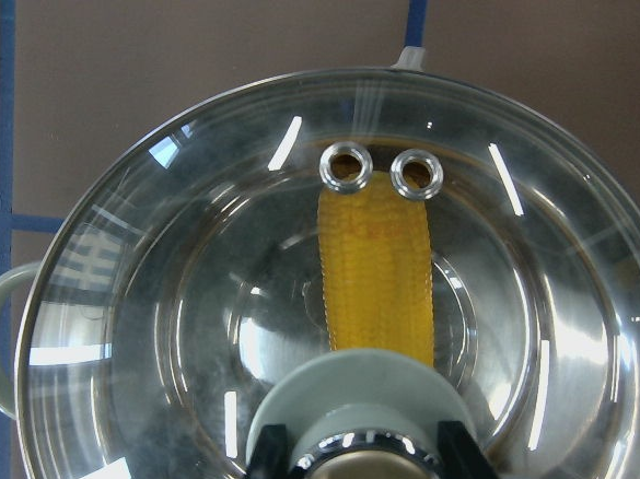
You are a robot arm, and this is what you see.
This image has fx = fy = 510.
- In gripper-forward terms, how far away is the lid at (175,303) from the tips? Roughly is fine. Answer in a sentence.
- For the fingertips to be even with the lid at (175,303), the arm must advance 3 inches.
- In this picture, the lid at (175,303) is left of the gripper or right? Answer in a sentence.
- Compared with the jaws, the lid at (175,303) is off to the left.
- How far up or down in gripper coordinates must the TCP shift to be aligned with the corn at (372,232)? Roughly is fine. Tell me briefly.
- You'd move 3 inches up.
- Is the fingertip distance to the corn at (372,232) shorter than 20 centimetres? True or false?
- True.
